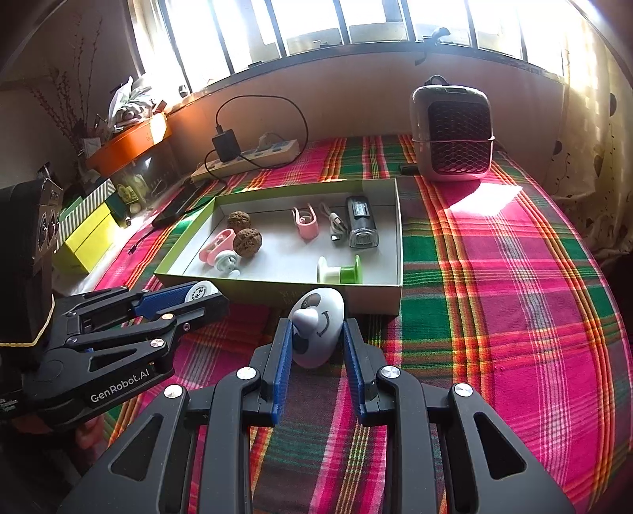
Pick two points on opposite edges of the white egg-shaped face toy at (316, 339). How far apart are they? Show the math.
Real size ≈ 4.2 cm
Opposite edges: (316, 289), (316, 367)
Size in the image = 367 - 289 = 78 px
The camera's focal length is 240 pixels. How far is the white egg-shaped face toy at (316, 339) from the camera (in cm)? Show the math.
Depth = focal length * real size / size in the image = 240 * 4.2 / 78 = 12.9 cm
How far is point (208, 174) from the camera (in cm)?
48.1
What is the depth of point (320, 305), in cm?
12.4
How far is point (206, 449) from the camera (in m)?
0.044
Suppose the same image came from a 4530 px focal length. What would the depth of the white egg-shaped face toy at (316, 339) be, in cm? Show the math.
Depth = focal length * real size / size in the image = 4530 * 4.2 / 78 = 243.9 cm
